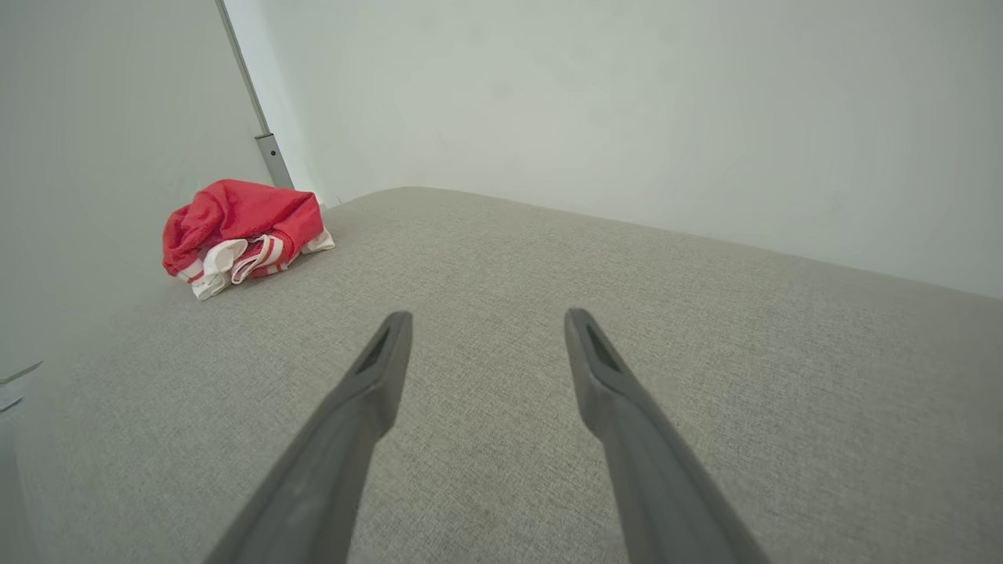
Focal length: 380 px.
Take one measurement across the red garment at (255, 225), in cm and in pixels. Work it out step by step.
True size ≈ 14.1 cm
Opposite edges: (163, 235), (321, 219)
Apparent size = sqrt((321 - 163)^2 + (235 - 219)^2) = 159 px
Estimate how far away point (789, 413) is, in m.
0.18
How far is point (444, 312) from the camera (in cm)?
27.4
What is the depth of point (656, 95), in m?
0.47
